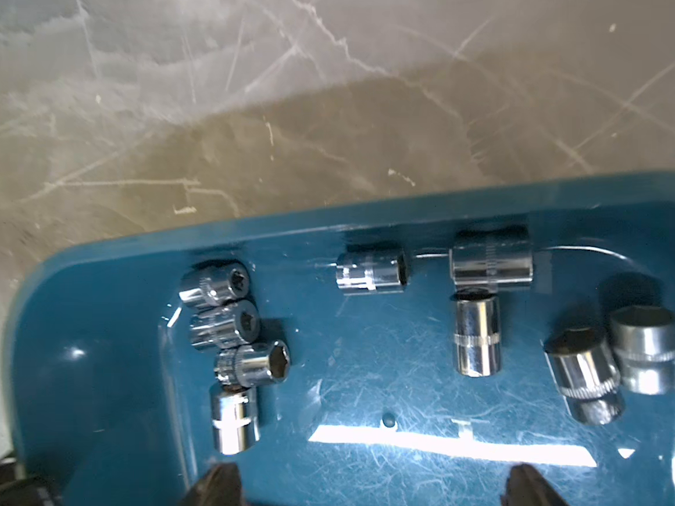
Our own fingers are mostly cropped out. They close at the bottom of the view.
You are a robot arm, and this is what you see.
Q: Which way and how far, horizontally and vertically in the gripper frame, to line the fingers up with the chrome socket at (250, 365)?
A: It's 4.7 centimetres left and 2.2 centimetres down.
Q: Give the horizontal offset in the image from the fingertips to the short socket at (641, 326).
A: About 8.8 centimetres right, I think.
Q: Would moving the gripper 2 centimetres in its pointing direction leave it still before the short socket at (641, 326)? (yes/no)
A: Yes
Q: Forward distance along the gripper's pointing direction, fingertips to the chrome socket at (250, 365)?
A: About 6.6 centimetres along the axis.
